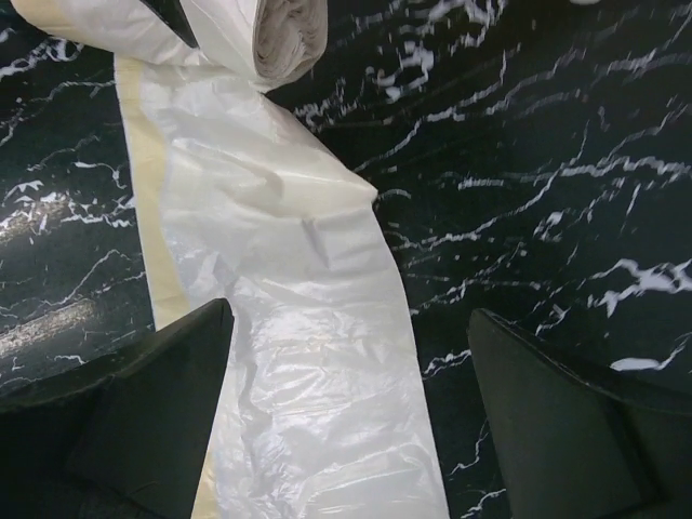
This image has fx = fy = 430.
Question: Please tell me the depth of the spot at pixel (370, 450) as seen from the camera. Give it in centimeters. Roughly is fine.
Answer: 26 cm

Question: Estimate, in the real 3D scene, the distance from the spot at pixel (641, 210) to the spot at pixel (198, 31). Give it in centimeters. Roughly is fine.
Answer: 26 cm

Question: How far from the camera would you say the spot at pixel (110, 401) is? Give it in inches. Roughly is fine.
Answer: 3 in

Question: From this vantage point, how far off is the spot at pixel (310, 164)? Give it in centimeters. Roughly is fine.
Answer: 25 cm

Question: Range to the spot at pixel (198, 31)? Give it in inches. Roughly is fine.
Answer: 7 in

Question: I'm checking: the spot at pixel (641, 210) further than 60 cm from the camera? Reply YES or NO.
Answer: NO

